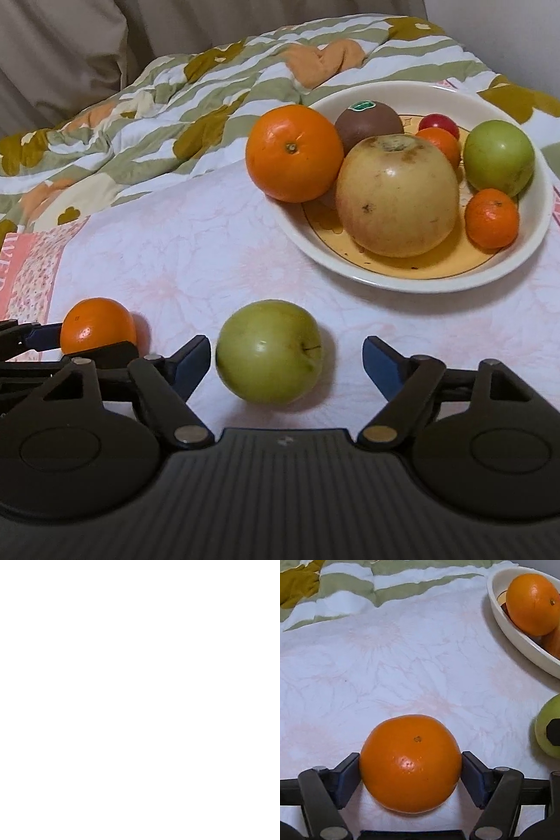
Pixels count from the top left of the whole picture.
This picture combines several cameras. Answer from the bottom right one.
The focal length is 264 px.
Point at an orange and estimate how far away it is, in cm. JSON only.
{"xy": [410, 763], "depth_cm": 12.4}
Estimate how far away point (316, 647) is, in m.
0.220
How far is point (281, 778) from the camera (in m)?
0.155
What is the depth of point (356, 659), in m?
0.218
